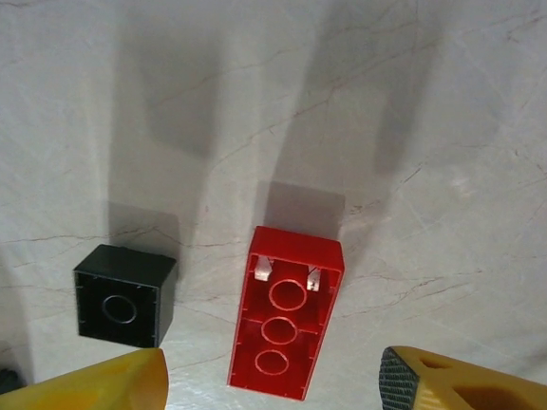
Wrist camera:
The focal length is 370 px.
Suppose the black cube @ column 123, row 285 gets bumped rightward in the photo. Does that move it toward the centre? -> Yes.
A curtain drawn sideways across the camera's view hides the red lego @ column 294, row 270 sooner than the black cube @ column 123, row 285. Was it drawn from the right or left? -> Right.
